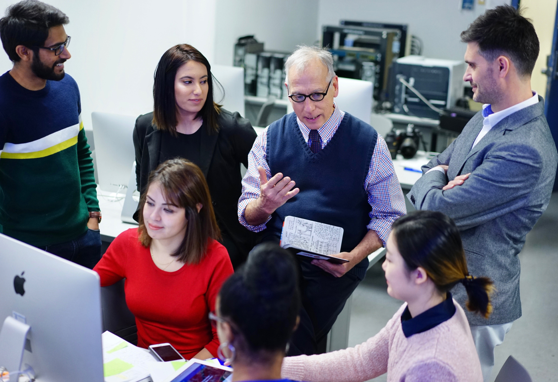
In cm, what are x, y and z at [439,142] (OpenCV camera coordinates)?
(152, -46, 499)

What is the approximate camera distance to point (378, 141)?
5.97 feet

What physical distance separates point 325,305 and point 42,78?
4.18 ft

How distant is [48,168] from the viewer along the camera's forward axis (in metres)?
1.91

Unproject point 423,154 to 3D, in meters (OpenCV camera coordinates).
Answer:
(1.07, -0.27, 3.92)

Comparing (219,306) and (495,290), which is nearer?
(219,306)

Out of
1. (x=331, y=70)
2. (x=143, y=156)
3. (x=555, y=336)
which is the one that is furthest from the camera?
(x=555, y=336)

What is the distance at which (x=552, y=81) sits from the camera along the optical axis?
489cm

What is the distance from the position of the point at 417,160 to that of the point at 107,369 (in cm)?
279

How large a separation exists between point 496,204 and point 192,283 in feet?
3.07

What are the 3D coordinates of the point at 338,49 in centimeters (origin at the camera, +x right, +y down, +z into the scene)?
(60, -144, 537)

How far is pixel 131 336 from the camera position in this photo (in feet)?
6.21

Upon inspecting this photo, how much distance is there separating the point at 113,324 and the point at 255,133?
0.89m

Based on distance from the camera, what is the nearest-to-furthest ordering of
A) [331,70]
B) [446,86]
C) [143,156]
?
1. [331,70]
2. [143,156]
3. [446,86]

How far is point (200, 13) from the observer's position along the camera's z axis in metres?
4.57

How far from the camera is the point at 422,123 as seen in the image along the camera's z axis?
490cm

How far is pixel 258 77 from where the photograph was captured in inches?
209

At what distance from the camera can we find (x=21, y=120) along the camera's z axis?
1.82 meters

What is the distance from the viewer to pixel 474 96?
1623 millimetres

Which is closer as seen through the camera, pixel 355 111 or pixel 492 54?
pixel 492 54

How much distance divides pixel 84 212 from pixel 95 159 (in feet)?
3.63

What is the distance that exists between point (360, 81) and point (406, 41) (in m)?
2.92

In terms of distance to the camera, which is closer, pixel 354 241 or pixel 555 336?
pixel 354 241
